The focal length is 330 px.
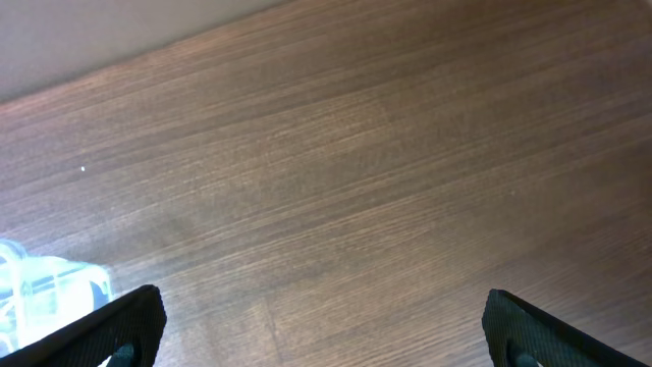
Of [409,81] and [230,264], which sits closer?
[230,264]

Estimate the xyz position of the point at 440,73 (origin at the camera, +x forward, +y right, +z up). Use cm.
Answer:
(34.5, 12.3, 11.4)

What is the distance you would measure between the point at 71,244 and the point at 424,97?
0.369 meters

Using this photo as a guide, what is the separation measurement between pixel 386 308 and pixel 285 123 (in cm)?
19.7

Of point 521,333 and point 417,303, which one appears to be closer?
point 521,333

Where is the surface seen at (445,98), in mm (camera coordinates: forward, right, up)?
(337, 125, 86)

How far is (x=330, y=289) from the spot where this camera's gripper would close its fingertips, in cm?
20.2

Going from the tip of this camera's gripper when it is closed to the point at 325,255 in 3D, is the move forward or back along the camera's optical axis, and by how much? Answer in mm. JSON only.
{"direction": "forward", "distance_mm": 201}

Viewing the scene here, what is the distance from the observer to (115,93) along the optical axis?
34.8 centimetres

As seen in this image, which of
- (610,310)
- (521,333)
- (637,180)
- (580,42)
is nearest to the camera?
(521,333)

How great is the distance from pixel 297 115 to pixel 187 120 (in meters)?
0.113

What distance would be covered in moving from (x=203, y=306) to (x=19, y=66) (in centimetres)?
29.9

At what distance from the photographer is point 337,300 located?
0.937 ft

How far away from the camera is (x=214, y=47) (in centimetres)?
36.1

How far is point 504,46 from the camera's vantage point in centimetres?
35.2

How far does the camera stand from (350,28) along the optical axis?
36.3 centimetres

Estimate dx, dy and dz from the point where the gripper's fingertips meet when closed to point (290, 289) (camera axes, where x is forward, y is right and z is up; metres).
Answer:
(0.194, -0.028, -0.058)

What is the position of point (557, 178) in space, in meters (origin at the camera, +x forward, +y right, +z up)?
(0.310, 0.222, 0.003)

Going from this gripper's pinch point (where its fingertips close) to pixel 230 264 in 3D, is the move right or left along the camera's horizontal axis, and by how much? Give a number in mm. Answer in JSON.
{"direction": "left", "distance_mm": 83}

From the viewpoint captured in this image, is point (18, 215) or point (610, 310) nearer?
point (610, 310)

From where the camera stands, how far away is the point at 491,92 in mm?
337

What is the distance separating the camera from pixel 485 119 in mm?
329

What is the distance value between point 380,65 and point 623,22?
0.890ft

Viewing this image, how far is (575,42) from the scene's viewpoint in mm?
352

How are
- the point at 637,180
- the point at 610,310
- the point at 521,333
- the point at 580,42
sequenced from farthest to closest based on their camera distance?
the point at 580,42 > the point at 637,180 > the point at 610,310 > the point at 521,333

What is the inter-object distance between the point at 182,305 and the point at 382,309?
0.174 meters

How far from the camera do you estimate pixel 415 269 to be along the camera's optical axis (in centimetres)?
29.1
